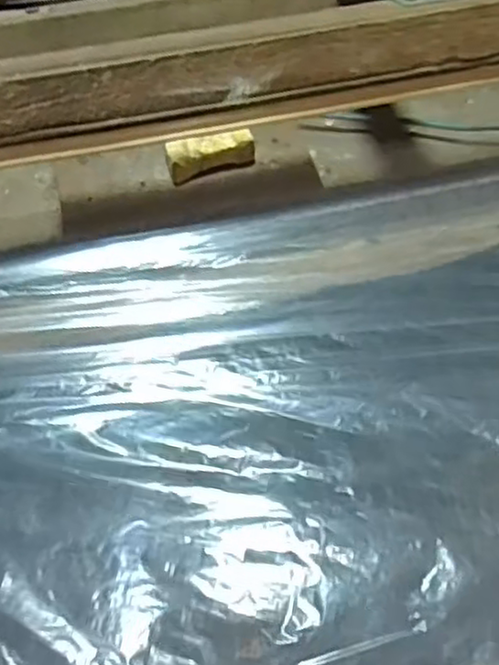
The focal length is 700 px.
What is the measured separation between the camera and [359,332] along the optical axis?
363mm

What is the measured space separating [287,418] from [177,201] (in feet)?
0.47

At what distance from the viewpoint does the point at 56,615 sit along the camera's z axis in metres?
0.29

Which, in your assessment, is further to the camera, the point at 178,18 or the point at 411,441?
the point at 178,18

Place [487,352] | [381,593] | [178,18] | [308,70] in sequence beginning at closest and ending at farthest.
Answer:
[381,593] < [308,70] < [487,352] < [178,18]

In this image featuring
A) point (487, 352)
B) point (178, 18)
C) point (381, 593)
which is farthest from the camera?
point (178, 18)

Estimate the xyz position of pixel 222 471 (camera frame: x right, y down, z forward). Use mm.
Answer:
(-13, 64, 319)

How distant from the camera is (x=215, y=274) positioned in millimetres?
377

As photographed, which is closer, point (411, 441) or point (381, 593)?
point (381, 593)

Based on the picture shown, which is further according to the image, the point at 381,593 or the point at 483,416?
the point at 483,416

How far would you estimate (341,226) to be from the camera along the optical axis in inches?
15.10

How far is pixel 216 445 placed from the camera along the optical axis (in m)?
0.33

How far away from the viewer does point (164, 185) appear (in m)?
0.40

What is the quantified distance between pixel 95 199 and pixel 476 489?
0.824ft

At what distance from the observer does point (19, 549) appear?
310 mm

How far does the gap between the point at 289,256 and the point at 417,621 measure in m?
0.19

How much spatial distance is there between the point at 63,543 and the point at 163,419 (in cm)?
7.2

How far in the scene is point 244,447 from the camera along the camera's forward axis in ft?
1.07

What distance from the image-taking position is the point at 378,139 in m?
0.45

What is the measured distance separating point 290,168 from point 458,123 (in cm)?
12.3

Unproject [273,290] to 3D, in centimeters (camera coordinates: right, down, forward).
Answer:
(1.3, -2.2, 37.2)

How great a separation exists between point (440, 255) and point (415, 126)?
0.10 m

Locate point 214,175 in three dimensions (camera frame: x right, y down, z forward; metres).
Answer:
(-0.020, -0.089, 0.404)
